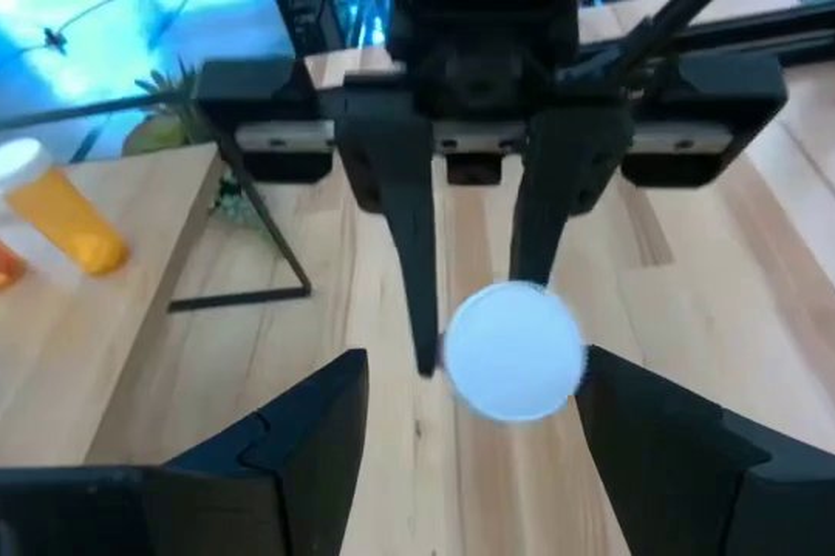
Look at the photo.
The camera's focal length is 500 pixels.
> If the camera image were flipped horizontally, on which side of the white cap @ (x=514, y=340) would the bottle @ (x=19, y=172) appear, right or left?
Right.
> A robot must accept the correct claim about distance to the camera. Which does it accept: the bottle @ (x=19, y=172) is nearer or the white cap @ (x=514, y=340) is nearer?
The white cap is nearer.
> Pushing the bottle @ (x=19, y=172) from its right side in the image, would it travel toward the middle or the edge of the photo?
The edge.
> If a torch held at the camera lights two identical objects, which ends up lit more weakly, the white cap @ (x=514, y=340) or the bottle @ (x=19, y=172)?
The bottle.
